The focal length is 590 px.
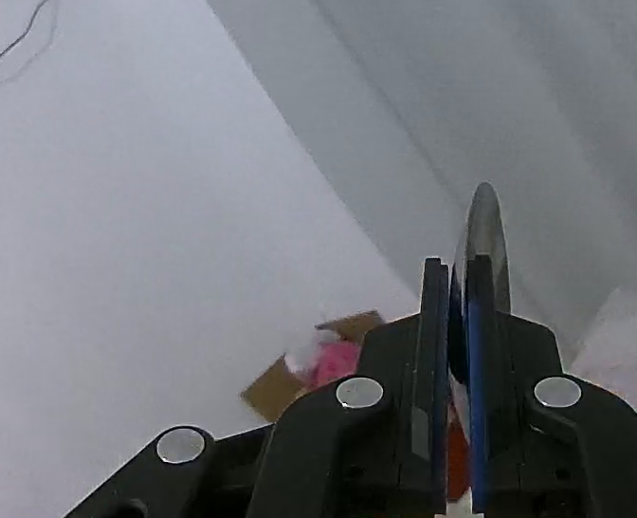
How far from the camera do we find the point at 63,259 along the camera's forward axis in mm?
1496

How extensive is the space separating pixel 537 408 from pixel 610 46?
0.877 m

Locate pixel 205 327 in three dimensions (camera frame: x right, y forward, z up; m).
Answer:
(-0.313, 1.580, -0.193)

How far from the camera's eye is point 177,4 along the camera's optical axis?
1.241 meters

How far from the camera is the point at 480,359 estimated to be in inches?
3.43

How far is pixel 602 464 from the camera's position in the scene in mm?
61

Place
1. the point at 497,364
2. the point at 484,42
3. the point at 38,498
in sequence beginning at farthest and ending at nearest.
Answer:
the point at 38,498 > the point at 484,42 > the point at 497,364

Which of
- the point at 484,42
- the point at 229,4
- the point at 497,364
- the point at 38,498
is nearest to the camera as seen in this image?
the point at 497,364

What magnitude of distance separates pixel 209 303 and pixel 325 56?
2.455 ft

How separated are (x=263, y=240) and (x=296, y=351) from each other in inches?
11.90

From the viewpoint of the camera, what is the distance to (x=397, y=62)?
1.133 m

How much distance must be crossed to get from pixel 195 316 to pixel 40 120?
2.297 ft

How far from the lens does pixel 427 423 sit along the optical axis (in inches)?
3.07

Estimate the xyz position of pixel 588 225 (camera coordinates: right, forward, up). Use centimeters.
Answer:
(50.2, 101.6, 5.3)

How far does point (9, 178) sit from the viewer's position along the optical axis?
147.8cm

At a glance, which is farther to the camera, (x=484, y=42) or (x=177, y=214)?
(x=177, y=214)

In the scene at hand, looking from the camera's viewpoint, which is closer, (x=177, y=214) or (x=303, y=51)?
(x=303, y=51)

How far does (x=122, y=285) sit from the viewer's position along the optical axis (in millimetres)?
1534

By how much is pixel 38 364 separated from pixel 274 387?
642 millimetres

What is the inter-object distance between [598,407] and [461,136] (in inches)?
43.70

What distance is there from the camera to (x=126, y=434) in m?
1.472

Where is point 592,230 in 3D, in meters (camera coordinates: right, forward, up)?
(0.509, 1.011, 0.043)

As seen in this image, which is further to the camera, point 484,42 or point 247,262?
point 247,262
